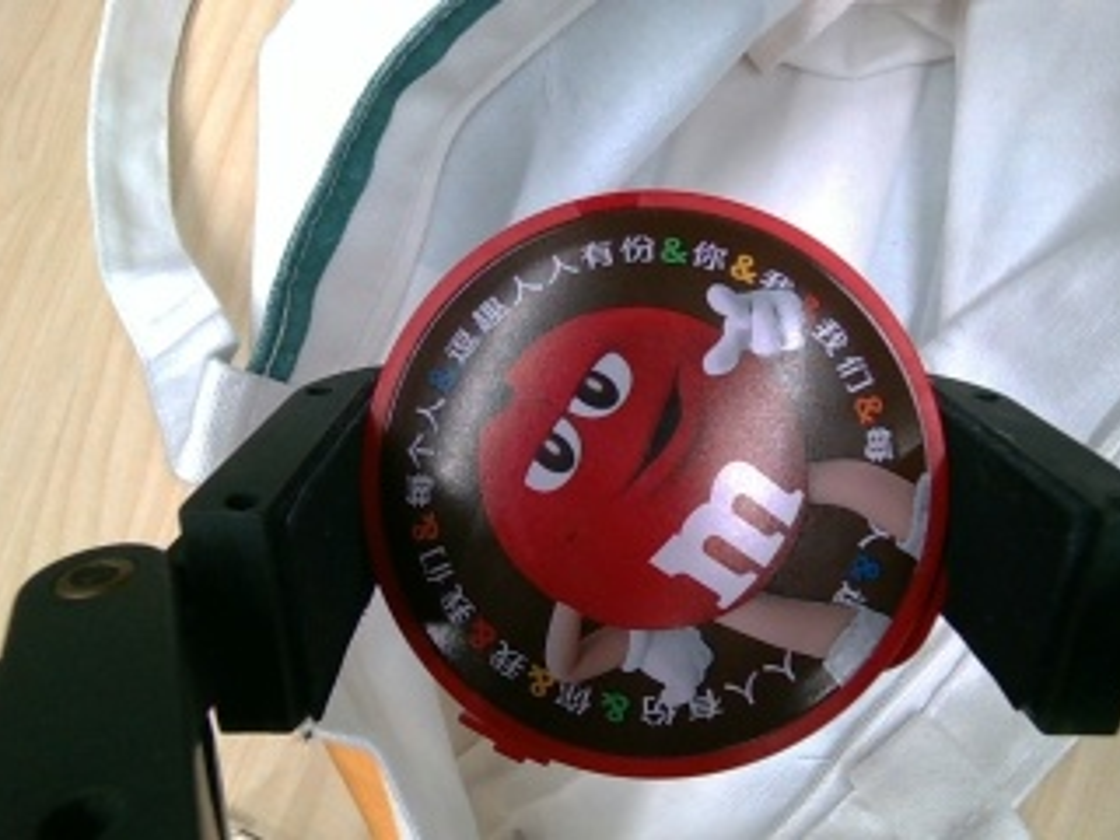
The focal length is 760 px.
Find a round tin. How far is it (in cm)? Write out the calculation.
Position in the image: (656, 467)
Edges: (654, 194), (654, 775)
Apparent span = 775 - 194 = 581 px
Actual span ≈ 5.8 cm
Depth = focal length × actual span / apparent span = 760 × 5.8 / 581 = 7.6 cm
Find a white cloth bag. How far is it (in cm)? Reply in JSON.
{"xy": [1051, 159], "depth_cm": 19.8}
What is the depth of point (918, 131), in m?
0.227
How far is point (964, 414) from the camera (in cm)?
8.0
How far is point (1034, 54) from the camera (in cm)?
20.6
